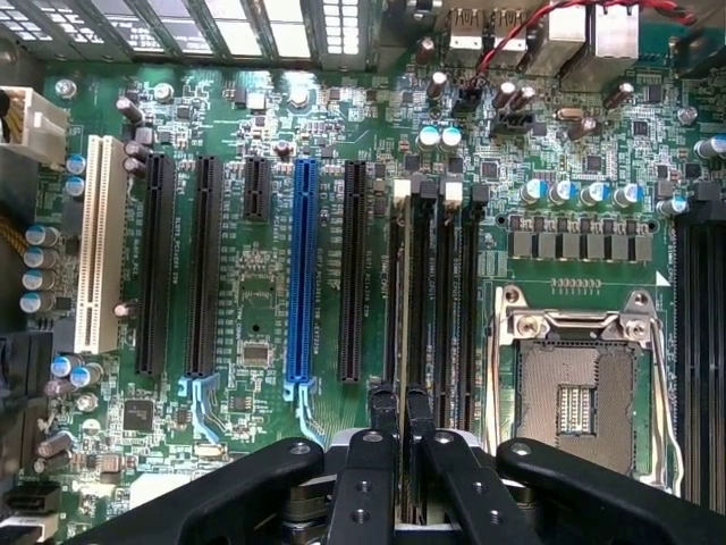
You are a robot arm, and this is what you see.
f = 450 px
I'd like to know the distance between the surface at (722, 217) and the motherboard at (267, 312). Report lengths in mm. 186 mm
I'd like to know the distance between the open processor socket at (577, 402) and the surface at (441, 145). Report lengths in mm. 122 mm
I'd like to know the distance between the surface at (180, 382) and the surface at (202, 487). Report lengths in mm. 93 mm
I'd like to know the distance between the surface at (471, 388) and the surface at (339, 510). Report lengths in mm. 116 mm
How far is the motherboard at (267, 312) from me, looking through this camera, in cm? 18.8 cm
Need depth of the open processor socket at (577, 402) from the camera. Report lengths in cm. 18.6 cm
